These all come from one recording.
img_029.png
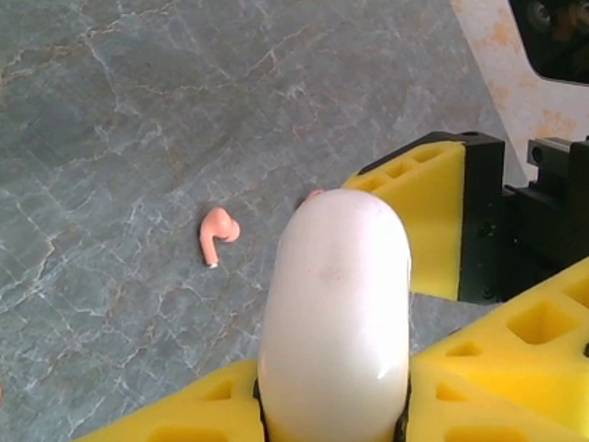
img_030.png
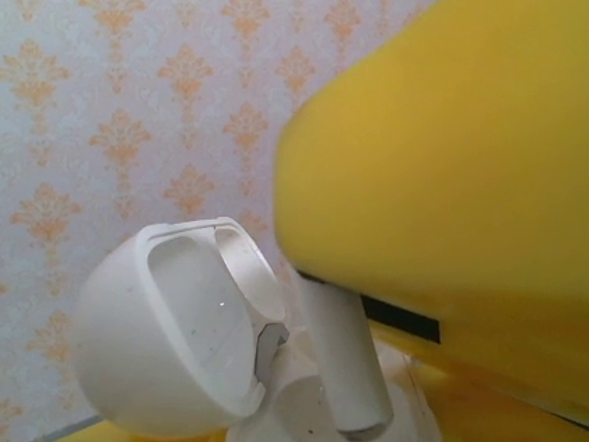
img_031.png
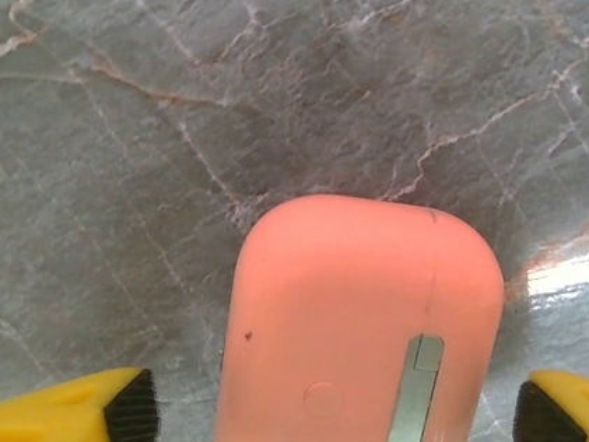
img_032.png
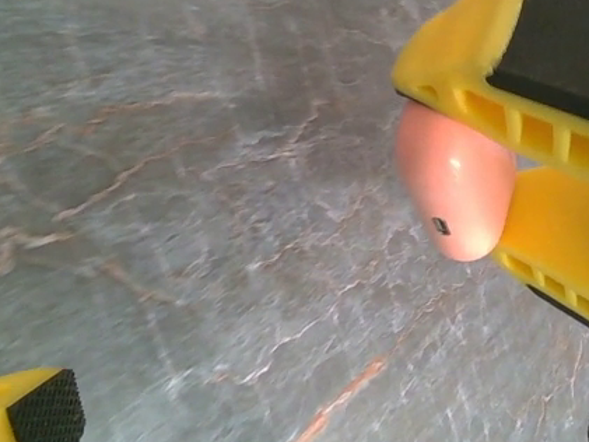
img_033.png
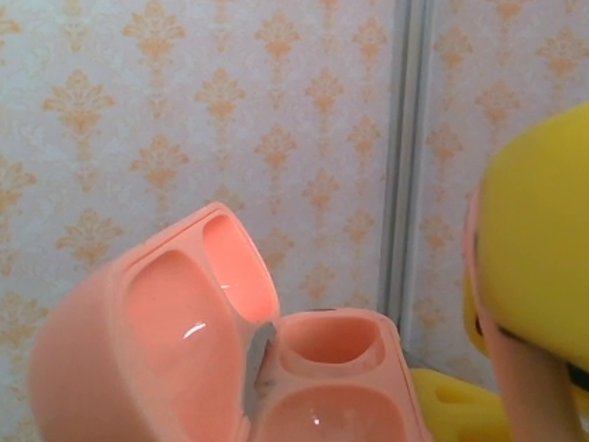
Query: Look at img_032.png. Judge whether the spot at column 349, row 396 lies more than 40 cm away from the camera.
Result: No
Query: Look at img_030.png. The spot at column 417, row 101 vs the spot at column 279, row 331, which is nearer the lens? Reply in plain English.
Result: The spot at column 417, row 101 is closer.
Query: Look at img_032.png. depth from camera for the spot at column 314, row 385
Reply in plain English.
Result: The camera is 17.9 cm from the spot at column 314, row 385.
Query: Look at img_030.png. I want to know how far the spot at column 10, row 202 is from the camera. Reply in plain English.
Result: Looks like 49.1 cm.
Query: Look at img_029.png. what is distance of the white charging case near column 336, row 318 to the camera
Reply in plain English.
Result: 6.9 cm.
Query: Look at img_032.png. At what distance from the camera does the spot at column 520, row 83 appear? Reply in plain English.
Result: Somewhere near 9.7 cm.
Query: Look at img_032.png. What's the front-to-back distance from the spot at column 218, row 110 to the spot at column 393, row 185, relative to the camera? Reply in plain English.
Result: 5.9 cm farther.
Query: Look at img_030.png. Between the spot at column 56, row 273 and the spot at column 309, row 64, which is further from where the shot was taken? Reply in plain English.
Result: The spot at column 309, row 64 is more distant.
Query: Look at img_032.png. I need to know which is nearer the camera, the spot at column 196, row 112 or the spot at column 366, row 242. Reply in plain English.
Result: The spot at column 196, row 112 is closest.
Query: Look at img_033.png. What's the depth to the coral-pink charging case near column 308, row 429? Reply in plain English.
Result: Somewhere near 7.0 cm.
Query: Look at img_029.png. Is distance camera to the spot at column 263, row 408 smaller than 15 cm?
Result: Yes
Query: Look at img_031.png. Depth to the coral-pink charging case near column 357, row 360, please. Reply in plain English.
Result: The depth is 8.8 cm.
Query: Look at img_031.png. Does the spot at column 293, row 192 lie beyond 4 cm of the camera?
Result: Yes
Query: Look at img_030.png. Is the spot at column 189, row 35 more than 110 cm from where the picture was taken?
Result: No
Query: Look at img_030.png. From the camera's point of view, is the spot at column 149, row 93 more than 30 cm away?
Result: Yes
